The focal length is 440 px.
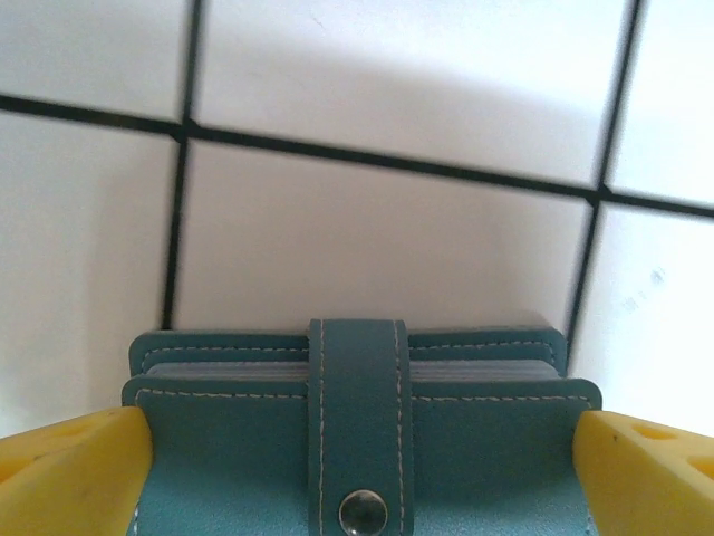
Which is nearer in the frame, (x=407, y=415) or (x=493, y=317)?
(x=407, y=415)

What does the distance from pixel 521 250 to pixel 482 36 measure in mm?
51

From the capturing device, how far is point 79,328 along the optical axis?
0.332 feet

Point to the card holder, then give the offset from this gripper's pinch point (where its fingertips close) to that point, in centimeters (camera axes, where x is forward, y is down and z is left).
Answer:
(357,448), offset (-1.4, -0.2, 0.1)

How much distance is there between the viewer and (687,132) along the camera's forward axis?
0.352 ft

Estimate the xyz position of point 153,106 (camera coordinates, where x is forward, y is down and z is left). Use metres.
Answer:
(0.096, -0.036, 0.044)

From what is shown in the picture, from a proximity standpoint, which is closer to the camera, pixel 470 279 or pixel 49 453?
pixel 49 453

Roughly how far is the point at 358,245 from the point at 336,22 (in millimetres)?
50

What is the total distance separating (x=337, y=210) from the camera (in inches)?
4.04

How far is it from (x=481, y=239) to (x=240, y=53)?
69 millimetres

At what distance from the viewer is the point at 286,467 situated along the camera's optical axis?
0.086 m

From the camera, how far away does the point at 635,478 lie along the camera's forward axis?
0.243 feet

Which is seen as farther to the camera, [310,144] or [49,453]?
[310,144]

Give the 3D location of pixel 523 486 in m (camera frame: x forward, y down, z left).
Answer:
(0.087, 0.043, -0.034)

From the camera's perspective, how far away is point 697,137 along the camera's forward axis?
0.108 metres

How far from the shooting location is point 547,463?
0.087 meters

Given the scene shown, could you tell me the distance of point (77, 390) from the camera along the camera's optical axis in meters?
0.103
